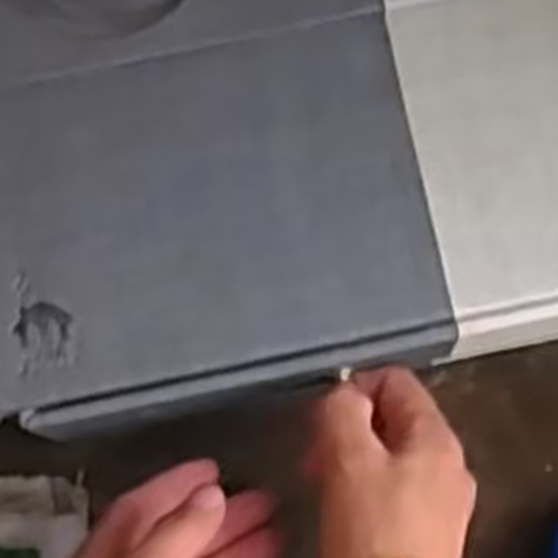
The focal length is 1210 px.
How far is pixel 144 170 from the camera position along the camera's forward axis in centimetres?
45.6

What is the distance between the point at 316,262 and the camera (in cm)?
44.6

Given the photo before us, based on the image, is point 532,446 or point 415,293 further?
point 532,446

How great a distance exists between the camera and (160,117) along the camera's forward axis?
460mm

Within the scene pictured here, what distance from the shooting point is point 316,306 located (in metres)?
0.44

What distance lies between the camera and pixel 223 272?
449 millimetres

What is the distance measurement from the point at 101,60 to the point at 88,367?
117 millimetres

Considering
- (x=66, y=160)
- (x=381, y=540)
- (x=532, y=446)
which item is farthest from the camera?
(x=532, y=446)

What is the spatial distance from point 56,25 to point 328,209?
0.13 meters

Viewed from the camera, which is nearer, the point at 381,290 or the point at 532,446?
the point at 381,290

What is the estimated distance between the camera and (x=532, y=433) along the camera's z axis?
0.56 metres

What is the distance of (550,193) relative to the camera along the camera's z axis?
1.463 feet

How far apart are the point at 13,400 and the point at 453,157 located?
7.30 inches

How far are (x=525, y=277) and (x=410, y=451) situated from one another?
0.08m

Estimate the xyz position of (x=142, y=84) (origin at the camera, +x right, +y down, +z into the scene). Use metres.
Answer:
(-0.052, -0.074, 0.463)

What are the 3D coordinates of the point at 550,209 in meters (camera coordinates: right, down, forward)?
(0.101, -0.026, 0.445)

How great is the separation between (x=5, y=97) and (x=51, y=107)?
18 millimetres

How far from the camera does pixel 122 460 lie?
0.59m

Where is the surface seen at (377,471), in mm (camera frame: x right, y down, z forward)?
(35, 67, 422)

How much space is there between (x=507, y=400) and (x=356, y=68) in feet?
0.63

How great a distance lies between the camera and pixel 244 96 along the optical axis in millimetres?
460

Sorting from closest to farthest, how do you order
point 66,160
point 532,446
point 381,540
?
point 381,540, point 66,160, point 532,446
